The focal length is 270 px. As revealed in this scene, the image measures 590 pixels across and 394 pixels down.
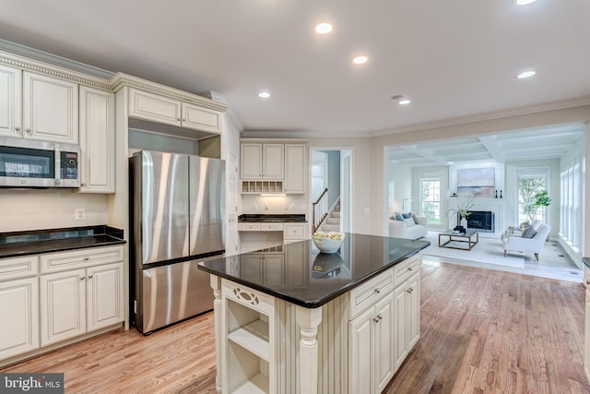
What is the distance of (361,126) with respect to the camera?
5.20 metres

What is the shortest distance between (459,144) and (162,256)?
22.0 feet

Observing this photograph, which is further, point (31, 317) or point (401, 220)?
point (401, 220)

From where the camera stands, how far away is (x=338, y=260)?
186 centimetres

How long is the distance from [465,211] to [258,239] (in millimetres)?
7529

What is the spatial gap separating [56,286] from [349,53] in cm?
324

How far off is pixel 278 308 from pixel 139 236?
184 centimetres

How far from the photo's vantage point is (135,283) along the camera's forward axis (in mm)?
2650

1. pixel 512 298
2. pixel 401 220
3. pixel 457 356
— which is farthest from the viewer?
pixel 401 220

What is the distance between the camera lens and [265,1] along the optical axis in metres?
1.78

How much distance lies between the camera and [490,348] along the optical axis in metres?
2.39

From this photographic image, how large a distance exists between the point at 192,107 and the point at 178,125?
28 cm

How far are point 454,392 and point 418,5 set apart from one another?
105 inches

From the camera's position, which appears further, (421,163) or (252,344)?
(421,163)

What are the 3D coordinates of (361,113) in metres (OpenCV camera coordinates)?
(1.08, -1.36, 4.32)

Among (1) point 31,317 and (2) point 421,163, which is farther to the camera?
(2) point 421,163

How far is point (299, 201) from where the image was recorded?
5473mm

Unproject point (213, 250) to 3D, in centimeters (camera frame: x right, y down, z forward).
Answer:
(-94, 61, 307)

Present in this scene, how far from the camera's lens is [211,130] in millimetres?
3217

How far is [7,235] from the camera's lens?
2.35m

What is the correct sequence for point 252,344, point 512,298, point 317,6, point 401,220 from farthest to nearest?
point 401,220 > point 512,298 > point 317,6 > point 252,344

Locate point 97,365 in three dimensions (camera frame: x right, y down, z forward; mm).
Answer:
(-1565, 1335, 2115)

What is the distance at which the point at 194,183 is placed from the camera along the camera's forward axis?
2.91 meters
